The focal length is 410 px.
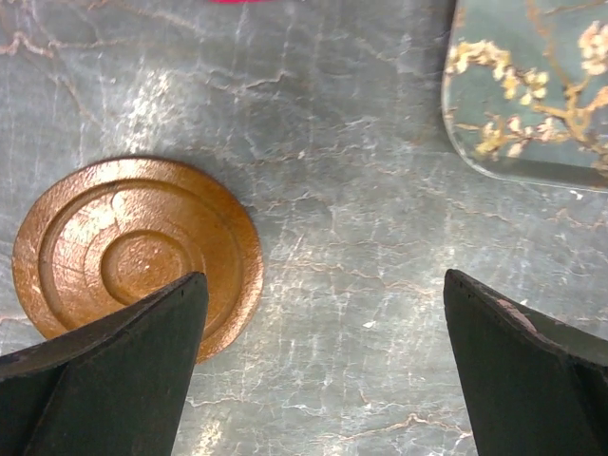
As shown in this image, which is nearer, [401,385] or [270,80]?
[270,80]

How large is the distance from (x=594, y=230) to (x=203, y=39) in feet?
0.834

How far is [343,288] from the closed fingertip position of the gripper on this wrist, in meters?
0.083

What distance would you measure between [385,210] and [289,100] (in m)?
0.076

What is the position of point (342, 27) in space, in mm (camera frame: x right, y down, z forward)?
(18, -94, 190)

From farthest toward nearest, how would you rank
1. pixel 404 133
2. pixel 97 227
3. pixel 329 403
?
pixel 329 403, pixel 404 133, pixel 97 227

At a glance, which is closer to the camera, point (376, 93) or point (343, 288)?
point (376, 93)

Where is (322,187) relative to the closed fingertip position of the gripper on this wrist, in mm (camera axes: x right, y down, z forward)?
(3, -40, 62)

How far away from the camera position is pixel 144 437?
0.100 m

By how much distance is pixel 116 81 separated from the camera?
18.1 centimetres

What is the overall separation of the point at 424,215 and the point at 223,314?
0.394 ft

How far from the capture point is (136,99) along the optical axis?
0.184 meters

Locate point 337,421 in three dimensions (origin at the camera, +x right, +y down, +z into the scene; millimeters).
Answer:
(21, 121, 255)

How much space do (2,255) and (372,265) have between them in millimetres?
179

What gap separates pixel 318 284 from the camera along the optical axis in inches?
8.90

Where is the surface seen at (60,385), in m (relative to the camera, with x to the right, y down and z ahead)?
(-0.040, 0.026, 0.070)

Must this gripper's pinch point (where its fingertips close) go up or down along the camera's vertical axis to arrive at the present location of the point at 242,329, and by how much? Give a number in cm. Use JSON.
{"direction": "down", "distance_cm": 3.5}

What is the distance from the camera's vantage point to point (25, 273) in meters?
0.190

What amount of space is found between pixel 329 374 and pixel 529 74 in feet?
0.660

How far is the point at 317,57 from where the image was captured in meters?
0.192

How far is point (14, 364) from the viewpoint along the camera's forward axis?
7.5 centimetres

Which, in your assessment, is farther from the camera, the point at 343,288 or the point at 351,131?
the point at 343,288

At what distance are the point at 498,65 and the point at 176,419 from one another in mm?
212

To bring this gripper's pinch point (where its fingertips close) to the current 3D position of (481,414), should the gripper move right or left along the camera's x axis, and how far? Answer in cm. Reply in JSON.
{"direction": "right", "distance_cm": 4.2}

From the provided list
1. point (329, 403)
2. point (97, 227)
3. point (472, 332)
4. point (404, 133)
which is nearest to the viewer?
point (472, 332)

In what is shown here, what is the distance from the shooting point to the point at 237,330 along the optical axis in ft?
0.715

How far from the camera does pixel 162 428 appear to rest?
0.362 feet
